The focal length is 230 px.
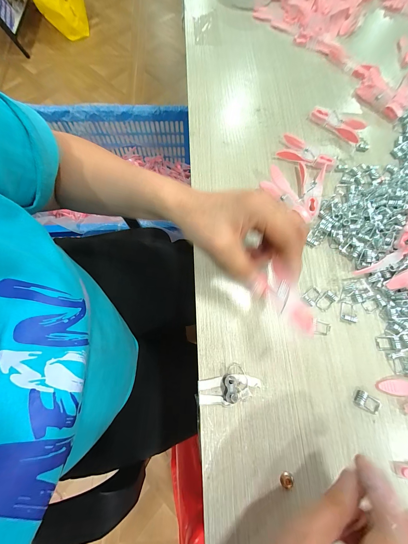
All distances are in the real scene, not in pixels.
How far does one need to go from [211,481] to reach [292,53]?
589mm

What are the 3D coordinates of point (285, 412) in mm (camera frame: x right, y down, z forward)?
(79, 135, 218)

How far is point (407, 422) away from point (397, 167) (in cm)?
31.5

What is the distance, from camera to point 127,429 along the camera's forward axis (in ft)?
1.218

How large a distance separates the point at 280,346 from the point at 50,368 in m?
0.213

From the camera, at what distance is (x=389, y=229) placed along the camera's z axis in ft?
0.894

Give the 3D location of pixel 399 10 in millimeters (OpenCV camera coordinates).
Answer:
(380, -509, 440)

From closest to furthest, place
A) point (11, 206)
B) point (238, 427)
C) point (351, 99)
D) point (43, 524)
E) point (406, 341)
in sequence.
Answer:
point (11, 206) → point (238, 427) → point (406, 341) → point (43, 524) → point (351, 99)

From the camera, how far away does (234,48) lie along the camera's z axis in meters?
0.366

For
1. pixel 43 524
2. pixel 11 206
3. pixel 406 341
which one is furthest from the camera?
pixel 43 524

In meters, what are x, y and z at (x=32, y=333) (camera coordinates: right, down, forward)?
(-0.134, 0.048, 0.178)

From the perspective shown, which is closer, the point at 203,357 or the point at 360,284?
the point at 203,357

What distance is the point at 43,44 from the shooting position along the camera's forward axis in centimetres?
117.8

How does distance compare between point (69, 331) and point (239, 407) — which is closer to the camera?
point (69, 331)

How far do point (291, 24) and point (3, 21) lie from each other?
151.3cm

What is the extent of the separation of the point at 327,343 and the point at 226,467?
6.05 inches

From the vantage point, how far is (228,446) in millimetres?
207

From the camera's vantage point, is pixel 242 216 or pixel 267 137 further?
pixel 267 137

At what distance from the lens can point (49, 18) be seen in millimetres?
1149

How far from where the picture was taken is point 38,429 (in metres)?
0.167

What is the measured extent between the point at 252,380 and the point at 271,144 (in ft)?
1.006

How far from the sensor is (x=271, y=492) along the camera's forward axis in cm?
19.9

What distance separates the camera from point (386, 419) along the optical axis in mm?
224
